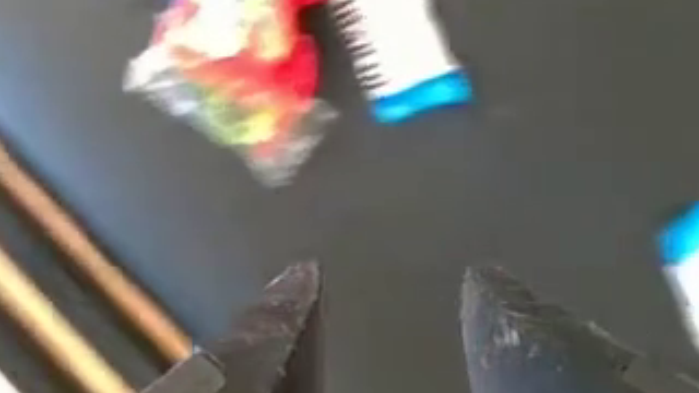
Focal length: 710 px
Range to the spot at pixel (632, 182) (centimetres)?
25.8
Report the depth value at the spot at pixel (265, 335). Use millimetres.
78
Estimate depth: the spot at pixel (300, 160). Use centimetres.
29.4
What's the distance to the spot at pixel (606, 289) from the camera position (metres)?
0.269
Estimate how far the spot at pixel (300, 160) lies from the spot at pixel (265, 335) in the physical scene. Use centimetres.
21.8
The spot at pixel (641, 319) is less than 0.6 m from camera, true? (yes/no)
Yes.
